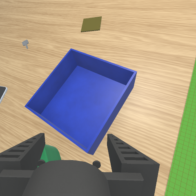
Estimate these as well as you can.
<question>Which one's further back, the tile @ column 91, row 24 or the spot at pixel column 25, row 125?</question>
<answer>the tile @ column 91, row 24</answer>
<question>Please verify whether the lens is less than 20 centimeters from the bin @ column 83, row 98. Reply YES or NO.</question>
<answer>NO</answer>
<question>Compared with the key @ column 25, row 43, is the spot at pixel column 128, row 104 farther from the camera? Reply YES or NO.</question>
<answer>NO</answer>
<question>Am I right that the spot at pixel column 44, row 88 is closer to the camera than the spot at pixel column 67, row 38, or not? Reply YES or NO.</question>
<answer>YES</answer>
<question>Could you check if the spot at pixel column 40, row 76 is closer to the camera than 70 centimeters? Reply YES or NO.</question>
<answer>YES</answer>
